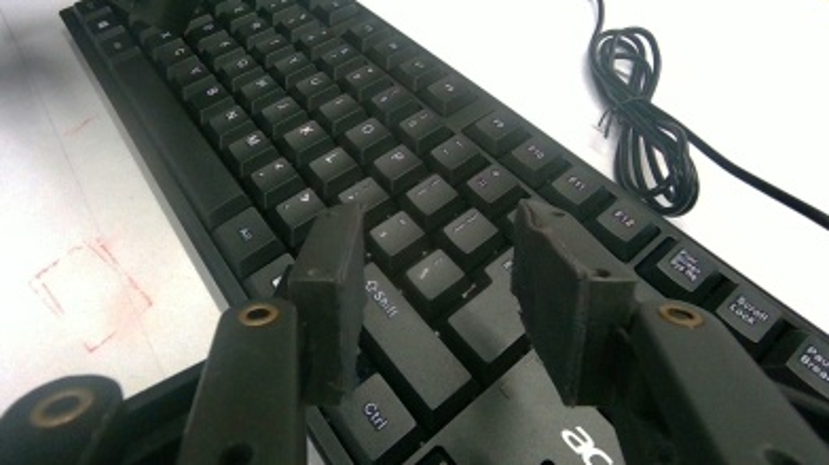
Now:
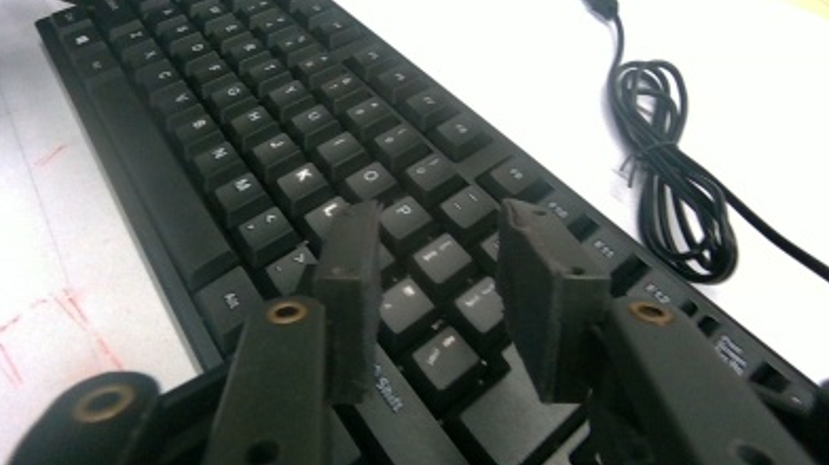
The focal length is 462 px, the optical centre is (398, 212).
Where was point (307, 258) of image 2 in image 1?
[312, 198]
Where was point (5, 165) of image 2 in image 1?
[38, 137]
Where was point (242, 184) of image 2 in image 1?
[252, 140]
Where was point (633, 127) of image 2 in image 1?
[610, 87]
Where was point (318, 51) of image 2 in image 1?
[318, 27]
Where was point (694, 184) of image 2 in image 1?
[662, 130]
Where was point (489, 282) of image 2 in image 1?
[473, 212]
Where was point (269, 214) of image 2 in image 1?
[277, 163]
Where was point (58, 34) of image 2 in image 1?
[81, 21]
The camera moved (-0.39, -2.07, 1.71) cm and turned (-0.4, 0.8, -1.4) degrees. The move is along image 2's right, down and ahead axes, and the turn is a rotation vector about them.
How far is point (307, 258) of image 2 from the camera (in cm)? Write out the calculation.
Match in image 1: (312, 198)
Lens distortion: small
Without the rotation = (312, 198) rotated by (0.4, -0.8, 1.4) degrees = (306, 193)
Shift in y = 193 - 258 = -65 px
Pixels from centre = 193 - 212 = -19 px
Depth = (focal length * move down - pixels from centre * move ahead) / shift = (462 * (-2.07) - (-19) * 1.71) / (-65) = (-956.34 - (-32.49)) / (-65) = -923.85 / (-65) = 14.2 cm
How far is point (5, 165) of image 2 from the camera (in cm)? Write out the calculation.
Match in image 1: (38, 137)
Lens distortion: small
Without the rotation = (38, 137) rotated by (0.4, -0.8, 1.4) degrees = (29, 124)
Shift in y = 124 - 165 = -41 px
Pixels from centre = 124 - 212 = -88 px
Depth = (focal length * move down - pixels from centre * move ahead) / shift = (462 * (-2.07) - (-88) * 1.71) / (-41) = (-956.34 - (-150.48)) / (-41) = -805.86 / (-41) = 19.7 cm
